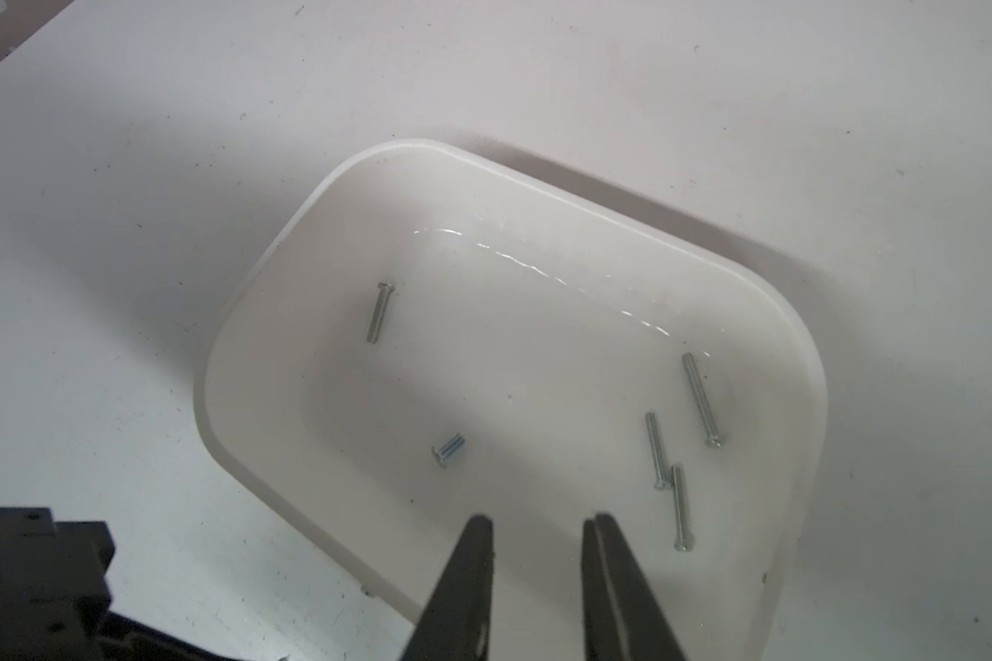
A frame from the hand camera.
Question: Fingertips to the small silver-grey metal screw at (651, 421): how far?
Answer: Around 163 mm to the small silver-grey metal screw at (651, 421).

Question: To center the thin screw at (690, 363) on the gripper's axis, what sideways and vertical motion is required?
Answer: Aligning the claw with the thin screw at (690, 363) in the tool frame takes 81 mm to the right and 72 mm down.

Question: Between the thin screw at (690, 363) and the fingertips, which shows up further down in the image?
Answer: The fingertips are further down in the image.

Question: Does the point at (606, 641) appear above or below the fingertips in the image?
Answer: In the image, the point at (606, 641) is below the fingertips.

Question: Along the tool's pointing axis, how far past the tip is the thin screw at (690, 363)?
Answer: 144 mm more.

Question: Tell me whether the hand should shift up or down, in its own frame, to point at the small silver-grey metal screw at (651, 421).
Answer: For pointing at the small silver-grey metal screw at (651, 421), the required vertical shift in the end effector's frame is down.

